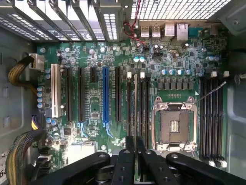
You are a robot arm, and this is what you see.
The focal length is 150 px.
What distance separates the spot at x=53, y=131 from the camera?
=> 10.1 inches.
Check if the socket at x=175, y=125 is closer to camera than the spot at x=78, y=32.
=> No.
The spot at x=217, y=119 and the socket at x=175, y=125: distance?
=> 2.9 inches.
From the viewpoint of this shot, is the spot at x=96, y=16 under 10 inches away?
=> Yes.
